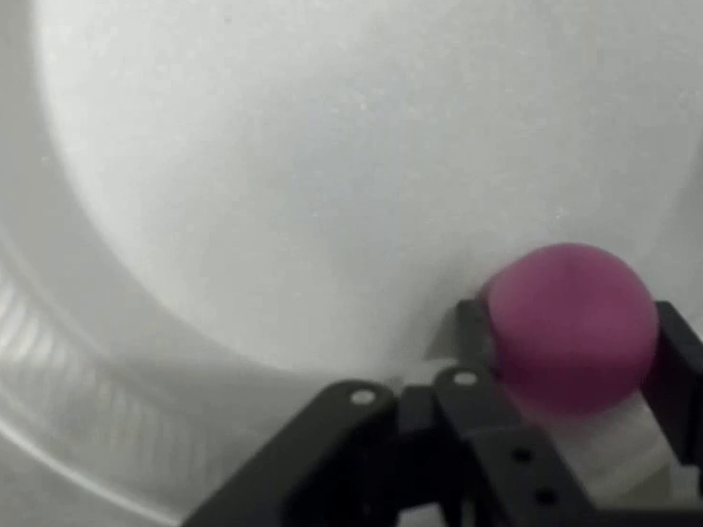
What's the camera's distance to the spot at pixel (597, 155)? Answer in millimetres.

177 millimetres

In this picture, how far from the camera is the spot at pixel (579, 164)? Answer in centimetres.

18 centimetres

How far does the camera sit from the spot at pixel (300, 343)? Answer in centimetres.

18 centimetres

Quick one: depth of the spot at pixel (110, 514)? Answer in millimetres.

187 millimetres

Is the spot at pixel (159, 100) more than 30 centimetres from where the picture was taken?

no

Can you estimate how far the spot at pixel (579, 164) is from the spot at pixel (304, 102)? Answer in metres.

0.07 metres

